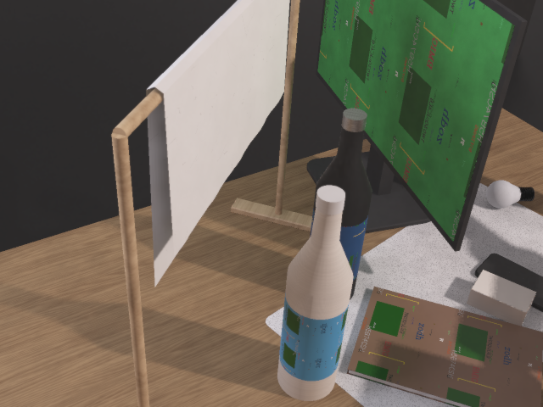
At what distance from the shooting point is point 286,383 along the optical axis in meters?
0.879

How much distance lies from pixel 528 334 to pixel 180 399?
49.4 cm

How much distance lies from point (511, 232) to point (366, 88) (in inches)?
13.69

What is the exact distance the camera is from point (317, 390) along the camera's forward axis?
87.0cm

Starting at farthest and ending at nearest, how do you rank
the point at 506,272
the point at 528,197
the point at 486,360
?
the point at 528,197 > the point at 506,272 > the point at 486,360

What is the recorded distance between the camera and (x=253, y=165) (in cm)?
247.8

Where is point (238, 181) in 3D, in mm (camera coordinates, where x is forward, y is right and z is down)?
(1253, -59, -41)

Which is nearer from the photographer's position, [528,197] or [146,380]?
[146,380]

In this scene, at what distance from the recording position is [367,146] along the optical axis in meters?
1.371

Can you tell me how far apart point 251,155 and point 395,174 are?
4.715 ft

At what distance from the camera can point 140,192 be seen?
231.3 centimetres

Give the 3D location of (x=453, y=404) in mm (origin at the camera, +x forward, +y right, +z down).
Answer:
(888, 233, 257)

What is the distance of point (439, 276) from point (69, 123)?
6.263 feet

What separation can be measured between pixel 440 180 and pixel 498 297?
19.1 centimetres

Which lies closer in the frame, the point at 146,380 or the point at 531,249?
the point at 146,380

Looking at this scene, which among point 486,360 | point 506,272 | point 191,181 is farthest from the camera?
point 506,272

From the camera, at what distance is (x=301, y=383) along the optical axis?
86.2 cm

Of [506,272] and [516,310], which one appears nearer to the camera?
[516,310]

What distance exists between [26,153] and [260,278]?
5.479 feet

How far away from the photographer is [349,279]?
782 mm

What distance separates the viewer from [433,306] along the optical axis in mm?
1014

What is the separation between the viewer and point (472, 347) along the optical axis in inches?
37.63

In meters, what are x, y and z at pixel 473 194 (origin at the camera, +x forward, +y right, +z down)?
(0.923, 0.268, -0.012)
